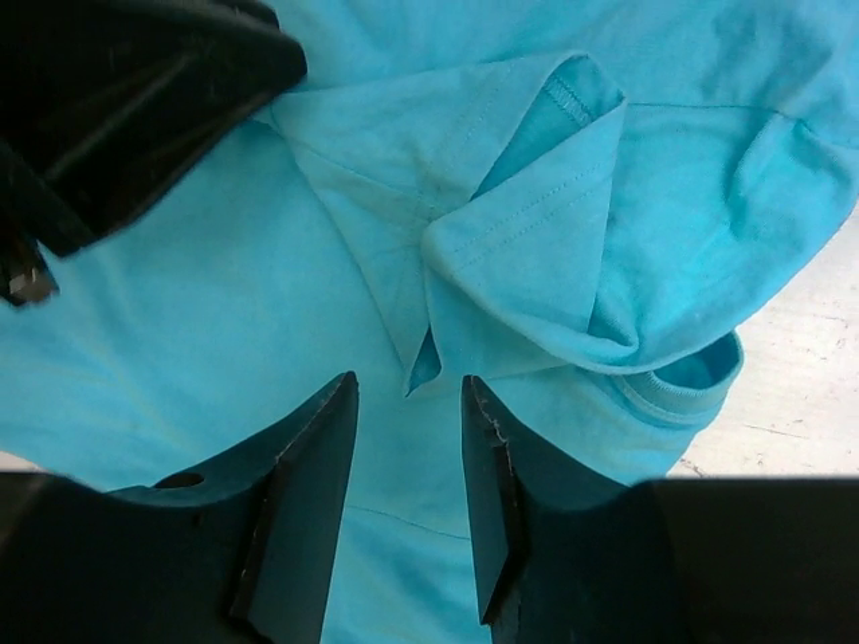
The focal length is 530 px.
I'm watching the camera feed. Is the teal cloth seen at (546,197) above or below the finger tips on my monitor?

above

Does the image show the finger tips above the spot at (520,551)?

yes

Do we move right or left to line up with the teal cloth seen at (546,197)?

right

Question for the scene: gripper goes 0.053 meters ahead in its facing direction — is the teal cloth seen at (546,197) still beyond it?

yes

